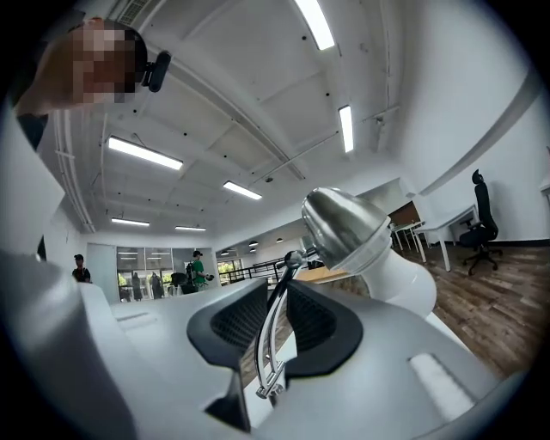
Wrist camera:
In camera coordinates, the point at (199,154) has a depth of 98 in.
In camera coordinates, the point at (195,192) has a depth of 147 in.
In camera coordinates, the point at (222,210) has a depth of 215 in.
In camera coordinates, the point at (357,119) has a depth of 85 in.
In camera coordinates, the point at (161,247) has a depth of 155 in.
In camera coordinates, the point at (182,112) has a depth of 59 in.
